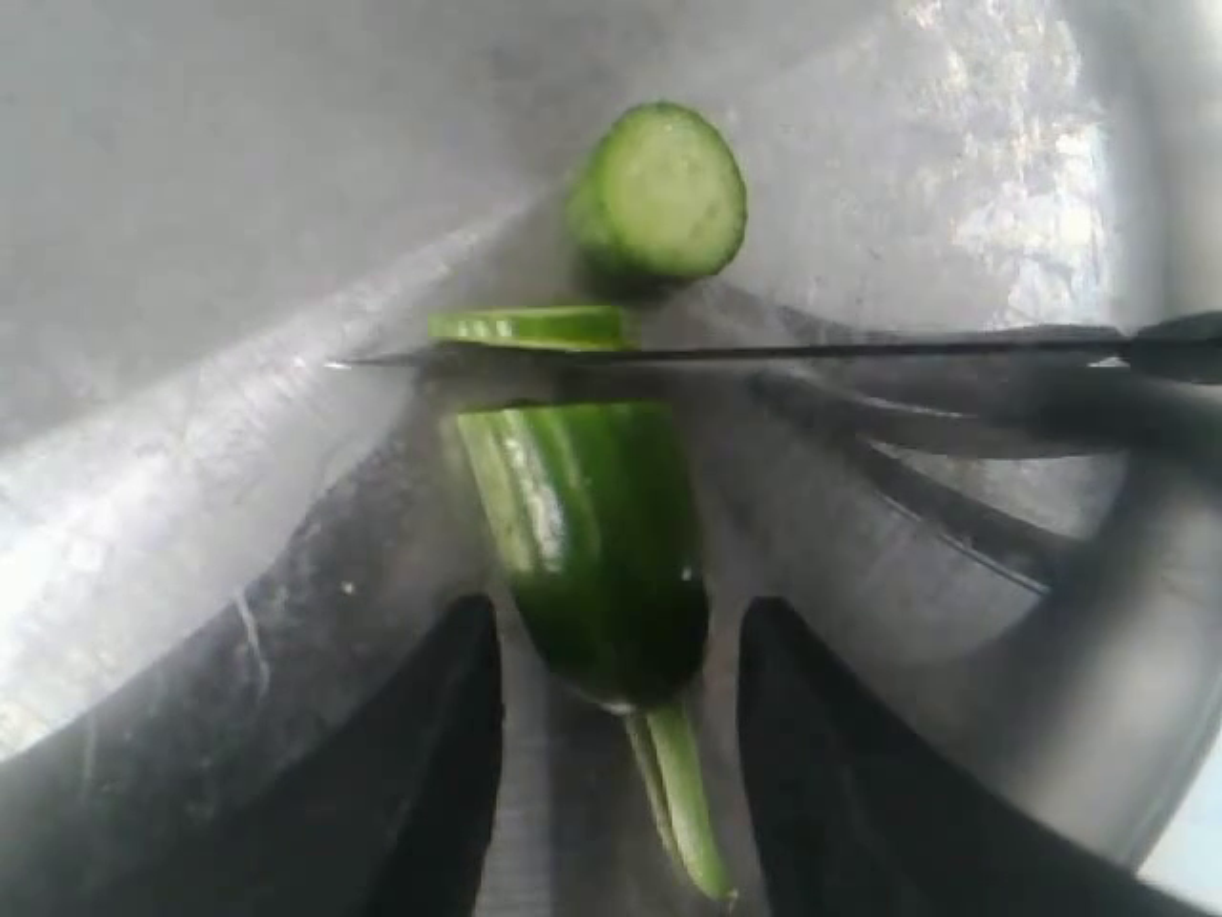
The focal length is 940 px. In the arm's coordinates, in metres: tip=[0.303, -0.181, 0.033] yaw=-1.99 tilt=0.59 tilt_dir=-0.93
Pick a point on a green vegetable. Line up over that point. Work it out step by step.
Green vegetable: pixel (554, 325)
Where the gripper would land: (621, 667)
Offset right in the picture ≈ -0.010 m
Offset up in the picture ≈ 0.043 m
Picture right, in the arm's axes = (cos(yaw), sin(yaw)) = (cos(-1.99), sin(-1.99)) = (-0.407, -0.913)
Picture up, in the arm's axes = (-sin(yaw), cos(yaw)) = (0.913, -0.407)
Move = offset right · picture right + offset up · picture up = -0.010 · (-0.407, -0.913) + 0.043 · (0.913, -0.407) = (0.043, -0.008) m
Goal = tip + move = (0.303, -0.181) + (0.043, -0.008) = (0.346, -0.189) m
Length of the move = √(0.043² + (-0.008)²) = 0.044 m
Lined up already (within 0.02 m)? 0.044 ≥ 0.02, so no
